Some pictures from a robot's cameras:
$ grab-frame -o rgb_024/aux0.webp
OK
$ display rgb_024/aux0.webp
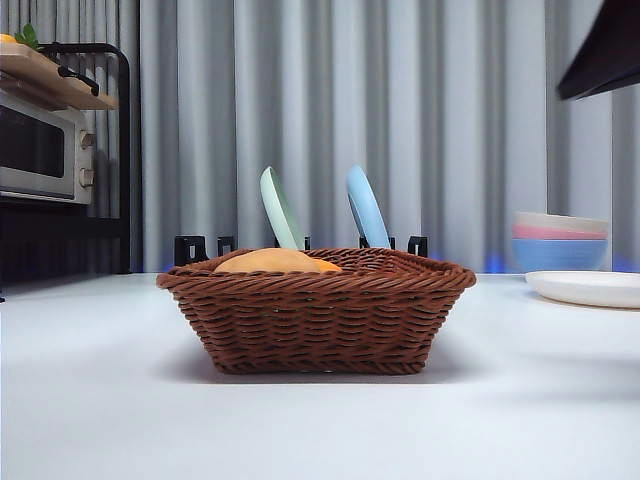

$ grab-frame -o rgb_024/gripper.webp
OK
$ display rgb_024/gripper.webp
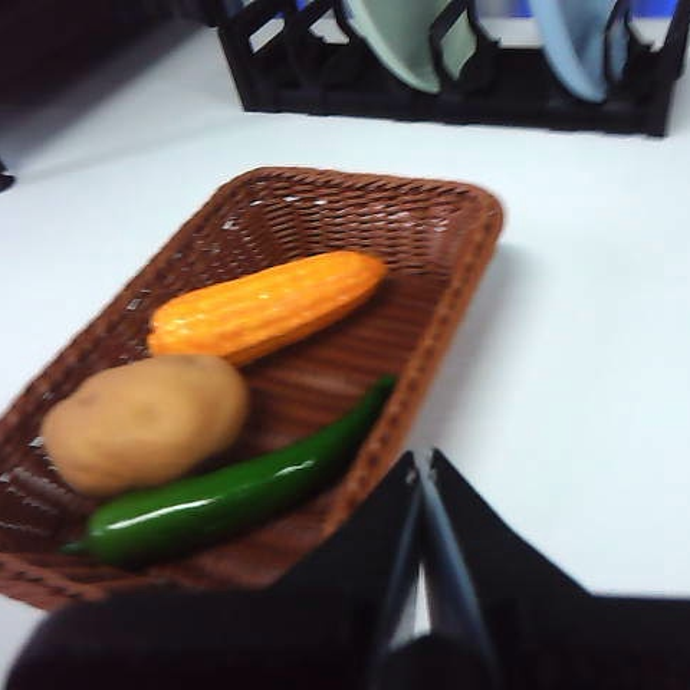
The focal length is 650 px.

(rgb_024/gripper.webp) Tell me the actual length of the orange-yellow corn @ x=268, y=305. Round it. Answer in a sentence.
The longest visible dimension of the orange-yellow corn @ x=268, y=305 is 0.14 meters.
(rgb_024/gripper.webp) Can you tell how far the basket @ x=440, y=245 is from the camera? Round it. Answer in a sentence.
The estimated depth of the basket @ x=440, y=245 from the camera is 0.42 meters.
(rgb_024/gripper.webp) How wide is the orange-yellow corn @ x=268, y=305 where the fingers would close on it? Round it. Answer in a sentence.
The real-world width of the orange-yellow corn @ x=268, y=305 is close to 0.05 meters.
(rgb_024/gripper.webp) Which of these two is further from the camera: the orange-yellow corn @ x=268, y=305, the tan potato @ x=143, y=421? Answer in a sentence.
In terms of distance to the camera, between the orange-yellow corn @ x=268, y=305 and the tan potato @ x=143, y=421 the larger belongs to the orange-yellow corn.
